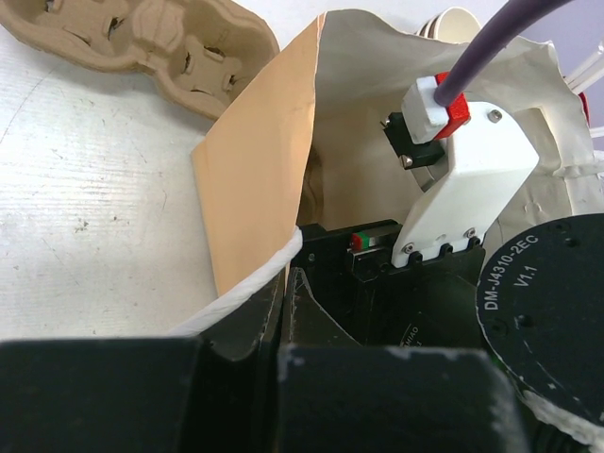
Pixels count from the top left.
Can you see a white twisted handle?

yes

